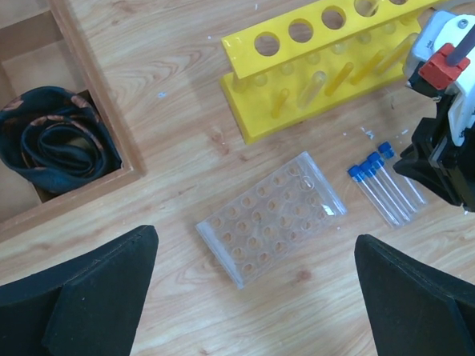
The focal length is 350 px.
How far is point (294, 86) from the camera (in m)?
0.368
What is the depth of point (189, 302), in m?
0.360
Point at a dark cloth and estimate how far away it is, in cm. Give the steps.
Location: (53, 143)
Opposite edges: (27, 92), (75, 188)
Span in pixels = sqrt((75 - 27)**2 + (188 - 92)**2) = 107 px
Actual span ~ 8.8 cm
Distance = focal length * actual span / span in pixels = 350 * 8.8 / 107 = 28.8 cm
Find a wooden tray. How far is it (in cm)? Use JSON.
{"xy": [17, 51], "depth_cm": 35.0}
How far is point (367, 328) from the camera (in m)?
0.373
